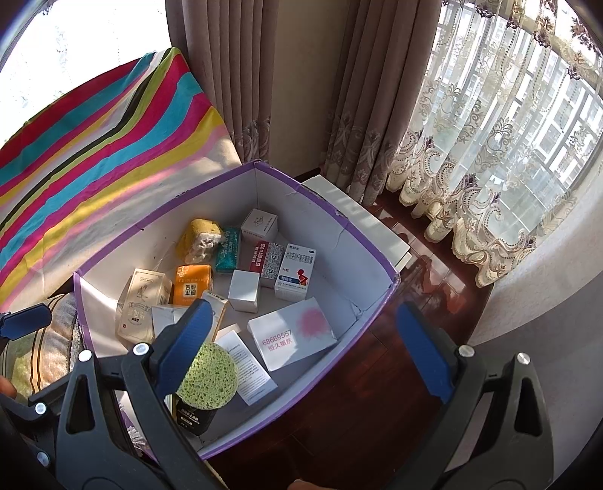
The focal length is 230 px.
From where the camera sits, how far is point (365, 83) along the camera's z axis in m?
0.650

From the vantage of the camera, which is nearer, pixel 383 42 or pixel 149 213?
pixel 149 213

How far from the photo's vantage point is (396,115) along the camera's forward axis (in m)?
0.680

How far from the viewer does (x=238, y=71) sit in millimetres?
470

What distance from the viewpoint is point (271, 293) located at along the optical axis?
30.5 cm

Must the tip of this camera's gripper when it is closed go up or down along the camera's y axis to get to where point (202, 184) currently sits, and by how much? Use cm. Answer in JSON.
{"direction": "up", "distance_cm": 9.9}

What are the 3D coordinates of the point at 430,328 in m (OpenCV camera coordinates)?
(0.051, 0.038, 0.078)

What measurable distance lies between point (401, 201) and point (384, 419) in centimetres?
92.3

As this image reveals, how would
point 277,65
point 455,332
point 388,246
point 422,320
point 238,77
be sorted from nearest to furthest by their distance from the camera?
point 422,320 → point 388,246 → point 238,77 → point 277,65 → point 455,332

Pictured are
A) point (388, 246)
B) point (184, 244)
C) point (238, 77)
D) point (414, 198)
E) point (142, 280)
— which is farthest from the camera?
point (414, 198)

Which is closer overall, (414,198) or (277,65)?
(277,65)

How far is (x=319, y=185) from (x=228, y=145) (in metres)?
0.205

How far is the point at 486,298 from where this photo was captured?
2.670 ft

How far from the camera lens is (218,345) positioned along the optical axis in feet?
0.702

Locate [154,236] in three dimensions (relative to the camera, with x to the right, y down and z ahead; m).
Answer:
(-0.191, 0.002, 0.250)

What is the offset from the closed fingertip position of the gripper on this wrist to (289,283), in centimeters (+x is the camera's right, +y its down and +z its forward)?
(-2.0, 2.2, 14.9)

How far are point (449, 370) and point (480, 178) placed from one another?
81.8 cm

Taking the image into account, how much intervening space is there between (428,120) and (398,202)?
1.427 ft

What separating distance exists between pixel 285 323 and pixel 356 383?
60.1 cm

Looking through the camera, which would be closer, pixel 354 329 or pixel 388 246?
pixel 354 329

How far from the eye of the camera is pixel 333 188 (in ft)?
1.481

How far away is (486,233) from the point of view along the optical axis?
27.80 inches

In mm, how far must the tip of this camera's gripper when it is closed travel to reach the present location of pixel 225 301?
151

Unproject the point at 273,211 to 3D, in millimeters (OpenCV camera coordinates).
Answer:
(-48, -35, 346)

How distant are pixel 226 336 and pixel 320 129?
912 mm

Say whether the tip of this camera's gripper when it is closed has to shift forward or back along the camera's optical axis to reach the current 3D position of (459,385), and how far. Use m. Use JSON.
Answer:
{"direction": "back", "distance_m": 0.082}

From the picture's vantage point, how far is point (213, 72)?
393 mm
